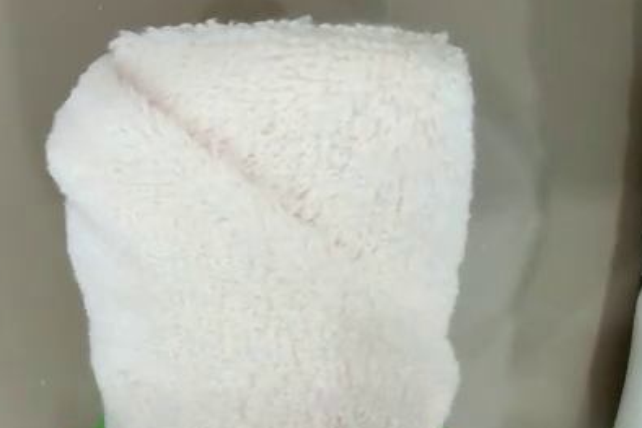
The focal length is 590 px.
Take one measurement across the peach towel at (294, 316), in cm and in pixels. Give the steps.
Real size ≈ 6.0 cm
Endpoints: (88, 324), (451, 311)
Size in the image = √((451 − 88)² + (324 − 311)²) = 363 px
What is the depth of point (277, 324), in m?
0.088
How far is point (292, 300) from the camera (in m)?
0.087
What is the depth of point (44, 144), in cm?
13.6
